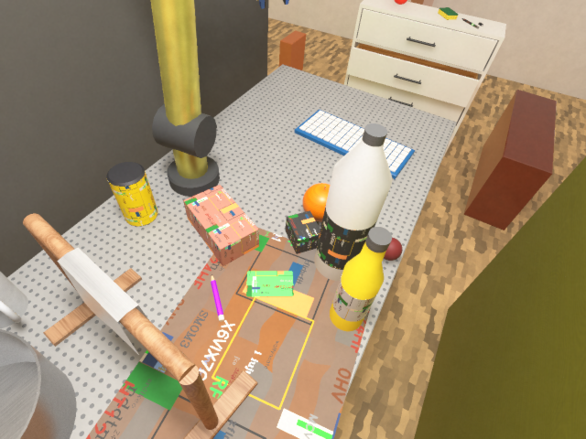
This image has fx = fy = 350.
Q: What's the depth of the box seen at x=302, y=231 in this frame (inches)? Round it.
A: 27 inches.
Q: Estimate how far from the lens the can seen at x=133, y=193 is. I need it in inches. Round it.
A: 25 inches.
Q: Which is the closer of the two, the bottle seen at x=353, y=202 or the keyboard seen at x=347, y=137?
A: The bottle.
Q: If I'm looking through this camera, how far away is the spot at x=206, y=226 (inches)? Round it.
A: 26 inches.
Q: Depth check: is the spot at x=191, y=395 in front of the spot at x=290, y=283 from the camera's point of view?
A: Yes.
Q: How far is the spot at x=52, y=239 from where the picture was taken (inches)? Round it.
A: 16 inches.
Q: In this picture, how far from the camera is the spot at x=465, y=320 (inches)? Round it.
A: 53 inches.
